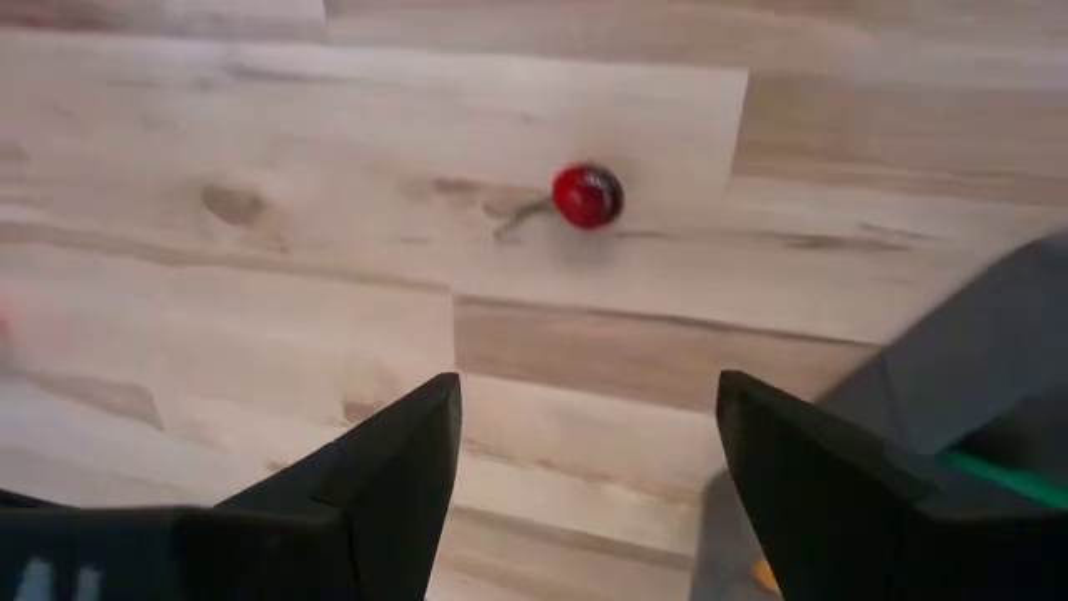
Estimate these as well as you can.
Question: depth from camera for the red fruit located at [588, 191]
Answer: 17.7 centimetres

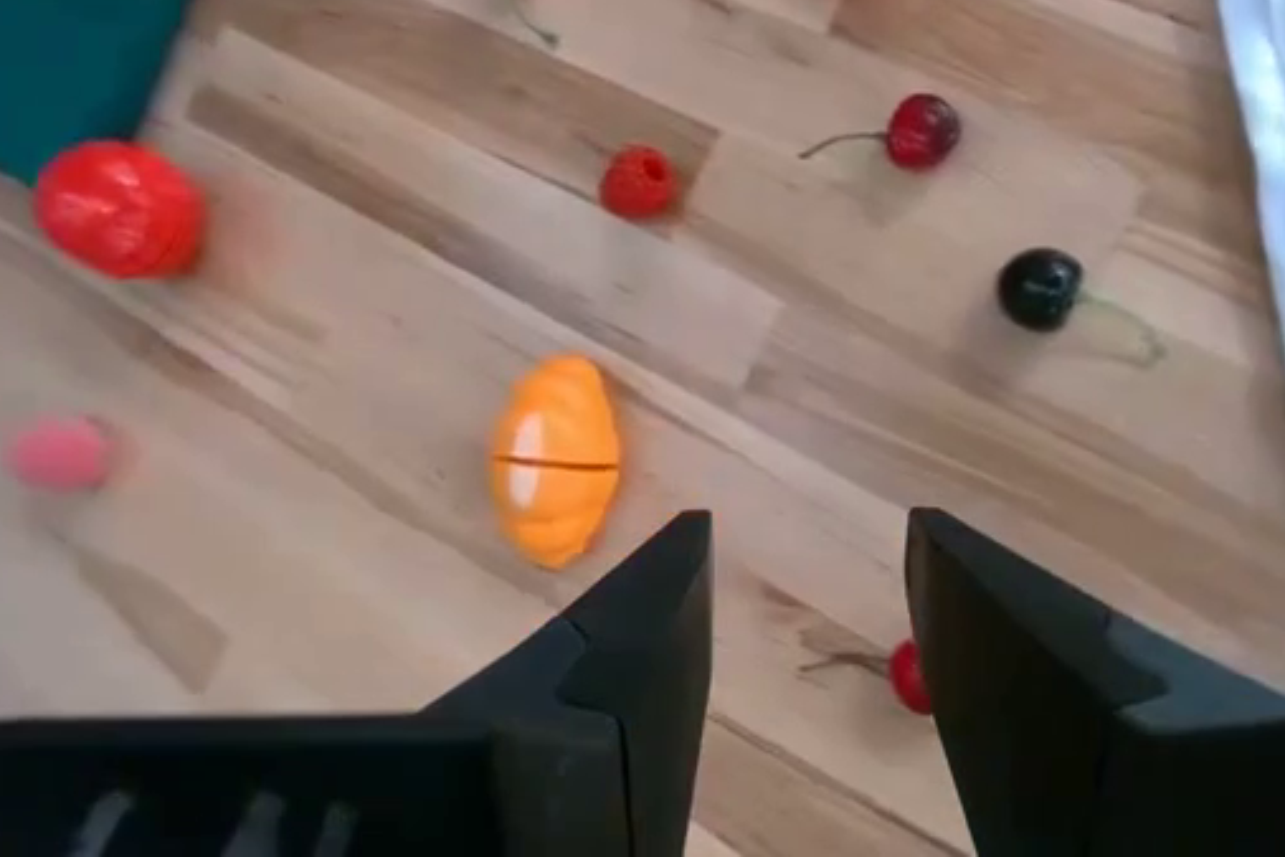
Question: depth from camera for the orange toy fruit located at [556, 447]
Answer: 27.2 centimetres

